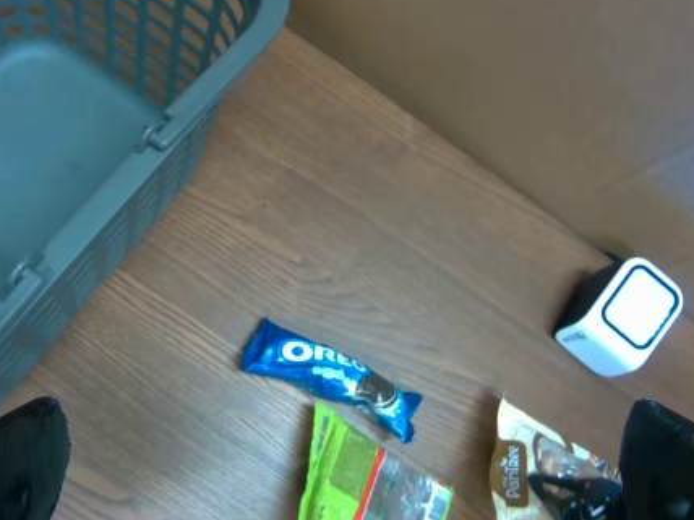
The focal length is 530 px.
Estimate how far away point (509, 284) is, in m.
0.663
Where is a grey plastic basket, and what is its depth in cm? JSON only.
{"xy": [31, 68], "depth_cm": 53.7}
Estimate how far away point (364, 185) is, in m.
0.644
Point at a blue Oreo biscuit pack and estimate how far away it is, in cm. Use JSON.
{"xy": [282, 355], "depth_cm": 51.9}
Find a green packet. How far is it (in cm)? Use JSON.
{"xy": [370, 494], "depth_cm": 49.8}
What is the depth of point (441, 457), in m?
0.567
